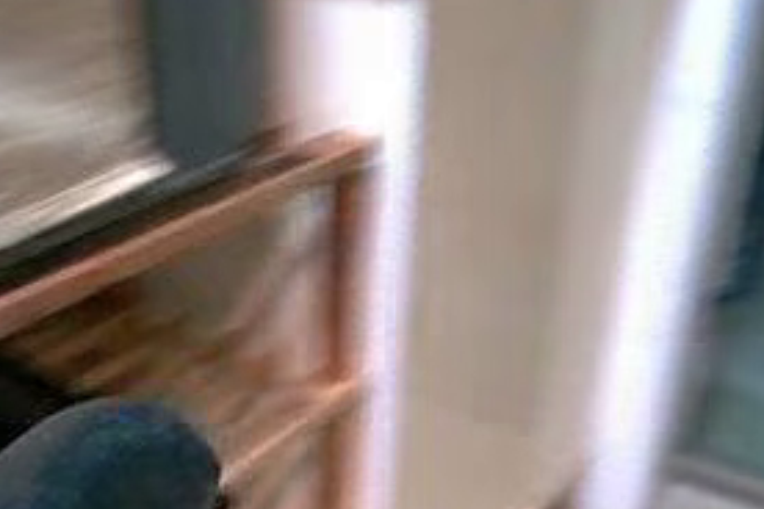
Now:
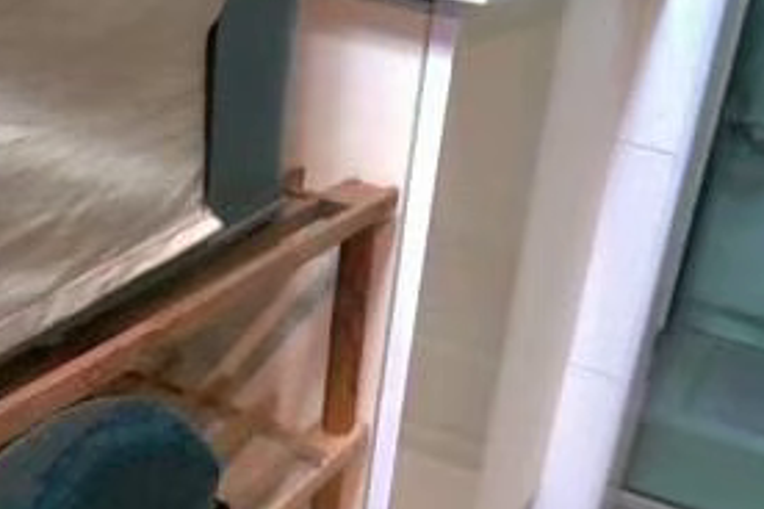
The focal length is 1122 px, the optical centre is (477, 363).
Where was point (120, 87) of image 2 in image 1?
[32, 37]
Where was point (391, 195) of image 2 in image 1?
[371, 143]
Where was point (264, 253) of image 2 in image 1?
[221, 199]
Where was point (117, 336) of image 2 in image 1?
[55, 273]
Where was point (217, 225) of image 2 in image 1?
[164, 171]
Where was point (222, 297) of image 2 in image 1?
[172, 241]
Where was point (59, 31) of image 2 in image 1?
out of view
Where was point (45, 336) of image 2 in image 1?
out of view
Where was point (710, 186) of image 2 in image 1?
out of view
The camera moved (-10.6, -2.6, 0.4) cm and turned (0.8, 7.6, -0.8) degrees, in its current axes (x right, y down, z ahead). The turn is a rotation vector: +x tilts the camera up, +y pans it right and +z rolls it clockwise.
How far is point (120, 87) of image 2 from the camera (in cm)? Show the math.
Match in image 1: (32, 37)
Lens distortion: small
With the camera's turn undone = (32, 37) rotated by (-0.8, -7.6, 0.8) degrees = (-144, 26)
Parallax in x = -144 - 120 = -264 px
Pixels from centre = -144 - 477 = -621 px
Depth = (focal length · move right - pixels from centre · move ahead) / parallax = (1122 · (-10.6) - (-621) · 0.4) / (-264) = (-11893.2 - (-248.4)) / (-264) = -11644.8 / (-264) = 44.1 cm
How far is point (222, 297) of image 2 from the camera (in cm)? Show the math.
Match in image 1: (172, 241)
Lens distortion: small
With the camera's turn undone = (172, 241) rotated by (-0.8, -7.6, 0.8) degrees = (8, 246)
Parallax in x = 8 - 222 = -214 px
Pixels from centre = 8 - 477 = -469 px
Depth = (focal length · move right - pixels from centre · move ahead) / parallax = (1122 · (-10.6) - (-469) · 0.4) / (-214) = (-11893.2 - (-187.6)) / (-214) = -11705.6 / (-214) = 54.7 cm
